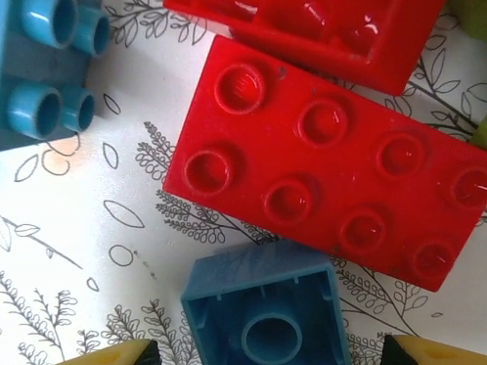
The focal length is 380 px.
1. Measure the width of the eight-stud red brick at (333, 176) from the image. Report lengths in mm. Return JSON.
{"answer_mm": 30}
2. Please estimate the real-world length of the eight-stud red brick at (333, 176), taking its longest visible dimension. Report lengths in mm. Return JSON.
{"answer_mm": 62}
3. How far are the eight-stud red brick at (333, 176) and the upturned blue brick at (269, 337) from each other in mm? Return JSON.
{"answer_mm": 40}
